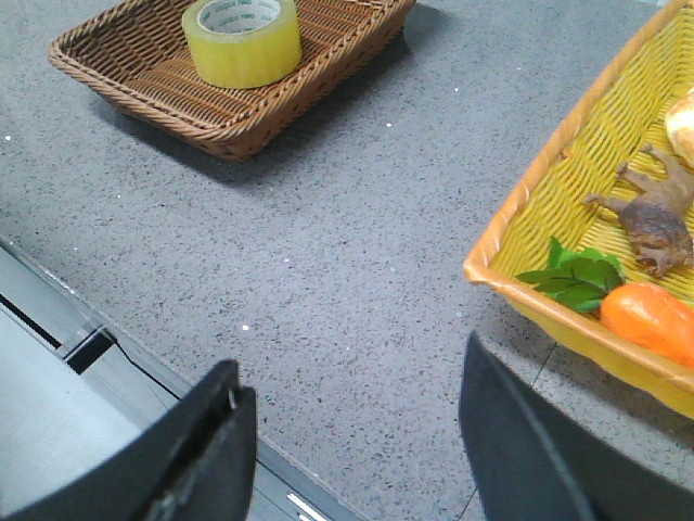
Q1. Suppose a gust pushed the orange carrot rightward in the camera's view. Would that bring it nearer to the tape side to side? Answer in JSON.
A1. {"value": "no"}

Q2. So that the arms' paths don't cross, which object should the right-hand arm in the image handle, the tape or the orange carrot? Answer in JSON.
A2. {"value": "the orange carrot"}

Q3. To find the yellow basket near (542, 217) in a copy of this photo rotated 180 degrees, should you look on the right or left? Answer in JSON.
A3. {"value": "left"}

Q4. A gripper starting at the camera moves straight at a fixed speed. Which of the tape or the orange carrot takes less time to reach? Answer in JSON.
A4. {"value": "the orange carrot"}

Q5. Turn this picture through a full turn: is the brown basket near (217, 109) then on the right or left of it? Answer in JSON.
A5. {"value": "left"}

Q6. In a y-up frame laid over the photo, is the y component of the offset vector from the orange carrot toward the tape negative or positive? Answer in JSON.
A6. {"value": "positive"}

